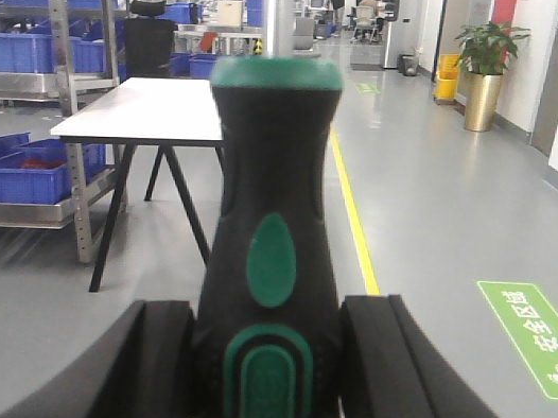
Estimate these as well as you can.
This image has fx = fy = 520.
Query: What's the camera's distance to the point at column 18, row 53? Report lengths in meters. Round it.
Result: approx. 1.85 m
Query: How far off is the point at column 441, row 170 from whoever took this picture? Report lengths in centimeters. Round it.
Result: approx. 362 cm
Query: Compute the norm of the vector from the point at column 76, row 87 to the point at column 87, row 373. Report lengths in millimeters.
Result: approx. 2253 mm
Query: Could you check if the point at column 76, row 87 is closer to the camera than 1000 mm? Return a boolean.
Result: false
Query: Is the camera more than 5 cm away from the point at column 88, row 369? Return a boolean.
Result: true
